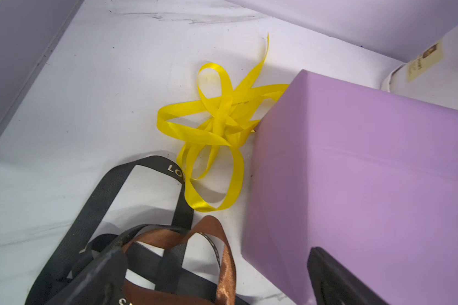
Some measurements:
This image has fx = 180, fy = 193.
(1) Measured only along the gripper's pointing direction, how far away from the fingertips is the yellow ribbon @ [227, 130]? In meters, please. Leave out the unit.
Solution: 0.193
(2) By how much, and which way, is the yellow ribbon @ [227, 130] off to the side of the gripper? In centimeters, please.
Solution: right: 1.0
